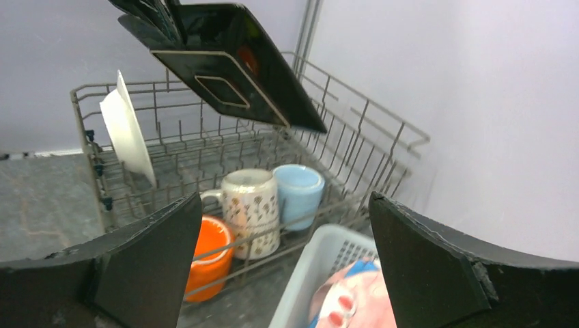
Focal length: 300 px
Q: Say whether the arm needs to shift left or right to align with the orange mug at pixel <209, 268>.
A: Left
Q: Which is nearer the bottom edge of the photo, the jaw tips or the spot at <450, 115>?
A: The jaw tips
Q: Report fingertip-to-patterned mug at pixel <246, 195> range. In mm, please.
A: ~277 mm
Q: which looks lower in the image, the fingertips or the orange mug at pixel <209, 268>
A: The orange mug at pixel <209, 268>
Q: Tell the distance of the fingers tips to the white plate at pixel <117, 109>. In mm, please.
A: ~405 mm
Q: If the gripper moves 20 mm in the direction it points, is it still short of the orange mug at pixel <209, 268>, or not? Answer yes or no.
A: Yes
